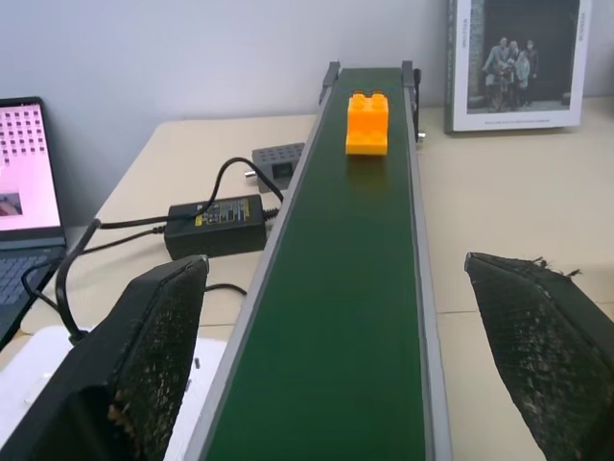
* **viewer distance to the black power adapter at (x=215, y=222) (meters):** 0.356
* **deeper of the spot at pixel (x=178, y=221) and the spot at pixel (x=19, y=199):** spot at pixel (x=19, y=199)
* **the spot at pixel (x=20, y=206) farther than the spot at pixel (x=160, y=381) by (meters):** 0.636
